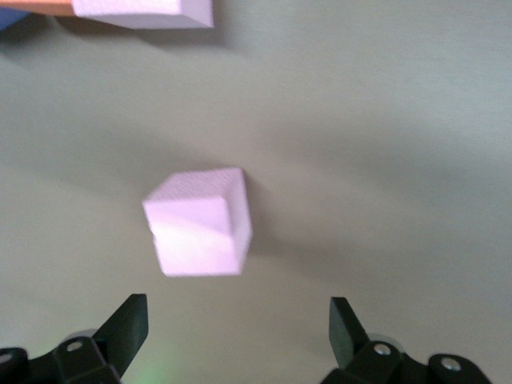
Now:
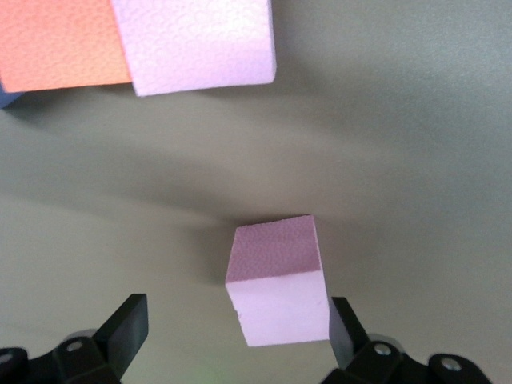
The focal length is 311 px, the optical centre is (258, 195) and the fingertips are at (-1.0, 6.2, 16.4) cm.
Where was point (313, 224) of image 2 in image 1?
[238, 174]
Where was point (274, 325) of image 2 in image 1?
[186, 253]
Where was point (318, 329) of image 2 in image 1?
[225, 261]
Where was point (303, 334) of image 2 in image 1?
[212, 266]
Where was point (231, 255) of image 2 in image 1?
[158, 188]
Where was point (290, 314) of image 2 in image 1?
[200, 242]
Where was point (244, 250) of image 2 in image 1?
[170, 185]
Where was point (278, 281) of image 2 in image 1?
[189, 207]
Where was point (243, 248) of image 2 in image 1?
[170, 184]
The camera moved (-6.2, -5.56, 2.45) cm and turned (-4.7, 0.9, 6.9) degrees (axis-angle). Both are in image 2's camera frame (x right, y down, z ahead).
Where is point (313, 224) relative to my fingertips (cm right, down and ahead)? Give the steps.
Same point in image 1: (238, 174)
Lens distortion: small
With the camera's turn undone = (238, 174) rotated by (4.7, -0.9, -6.9) degrees = (229, 151)
Parallax in x = 229 - 313 = -84 px
Pixels from centre = 229 - 258 = -29 px
Depth = (focal length * move right - pixels from centre * move ahead) / parallax = (311 * (-6.2) - (-29) * 2.45) / (-84) = (-1928.2 - (-71.05)) / (-84) = -1857.15 / (-84) = 22.1 cm
Right of the camera = (x - centre x) * depth / focal length = (313 - 258) * 22.1 / 311 = 3.9 cm
Down from the camera = (y - centre y) * depth / focal length = (224 - 195) * 22.1 / 311 = 2.1 cm
Offset = (right, down, depth) - fingertips = (3.9, 2.1, 22.1) - (-1.0, 6.2, 16.4) = (4.9, -4.1, 5.7) cm
Between the fingers? no
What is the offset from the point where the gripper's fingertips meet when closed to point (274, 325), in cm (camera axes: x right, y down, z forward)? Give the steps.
Same point in image 1: (186, 253)
Lens distortion: small
With the camera's turn undone = (186, 253) rotated by (4.7, -0.9, -6.9) degrees = (188, 236)
Parallax in y = 236 - 325 = -89 px
Pixels from centre = 236 - 195 = 41 px
Depth = (focal length * move down - pixels from centre * move ahead) / parallax = (311 * (-5.56) - 41 * 2.45) / (-89) = (-1729.16 - 100.45) / (-89) = -1829.61 / (-89) = 20.6 cm
Right of the camera = (x - centre x) * depth / focal length = (274 - 258) * 20.6 / 311 = 1.1 cm
Down from the camera = (y - centre y) * depth / focal length = (325 - 195) * 20.6 / 311 = 8.6 cm
Offset = (right, down, depth) - fingertips = (1.1, 8.6, 20.6) - (-1.0, 6.2, 16.4) = (2.1, 2.4, 4.2) cm
Between the fingers? no
